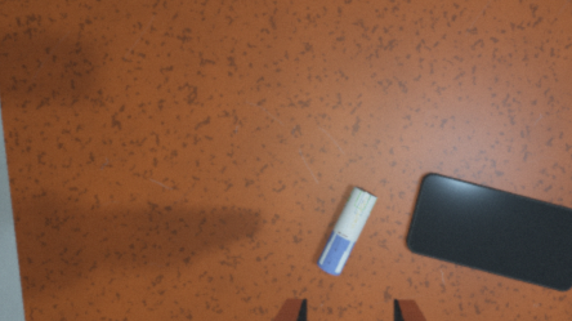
fingers closest to the phone at x=497, y=232 or the battery at x=347, y=231:
battery
fingers closest to the spot at pixel x=468, y=276 or the spot at pixel x=137, y=44:
spot at pixel x=468, y=276
